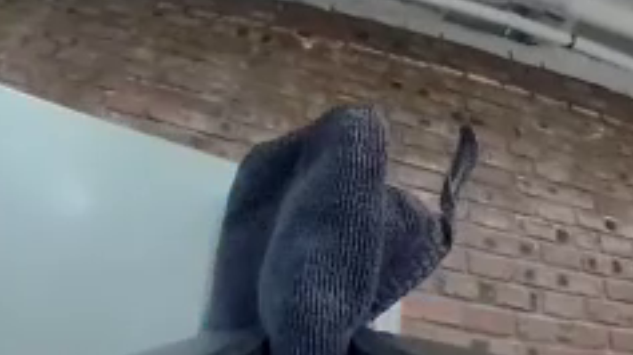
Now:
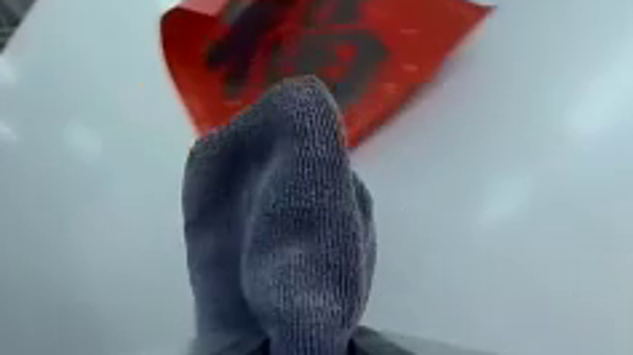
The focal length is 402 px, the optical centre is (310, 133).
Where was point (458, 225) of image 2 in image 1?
out of view
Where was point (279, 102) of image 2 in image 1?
moved
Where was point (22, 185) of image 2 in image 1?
out of view
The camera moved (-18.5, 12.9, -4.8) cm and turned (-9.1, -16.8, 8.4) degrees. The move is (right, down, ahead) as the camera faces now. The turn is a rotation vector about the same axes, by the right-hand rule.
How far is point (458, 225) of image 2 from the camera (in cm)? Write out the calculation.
In image 1: out of view, so can't triangulate
Estimated depth ≈ 15.3 cm
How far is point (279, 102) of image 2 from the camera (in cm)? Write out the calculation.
In image 1: it moved, so can't triangulate
Estimated depth ≈ 10.4 cm
